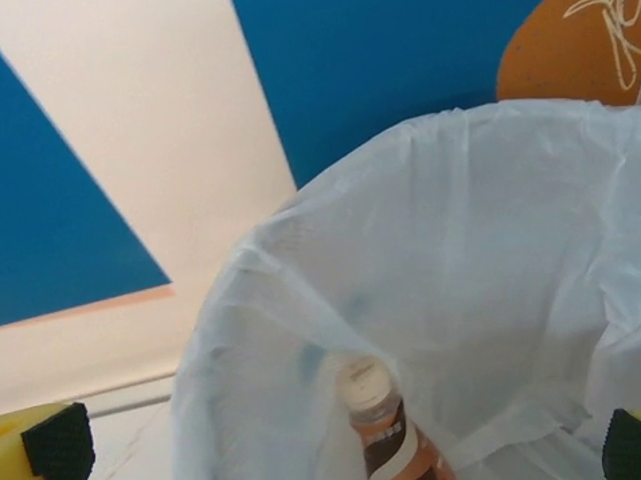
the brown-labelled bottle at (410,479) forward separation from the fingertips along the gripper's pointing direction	6.2 inches
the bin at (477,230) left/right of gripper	right
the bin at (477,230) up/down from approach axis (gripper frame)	2.3 inches down
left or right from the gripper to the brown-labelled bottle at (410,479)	right
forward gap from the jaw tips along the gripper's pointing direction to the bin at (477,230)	8.3 inches
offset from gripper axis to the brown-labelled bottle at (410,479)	1.6 inches right / 8.1 inches down
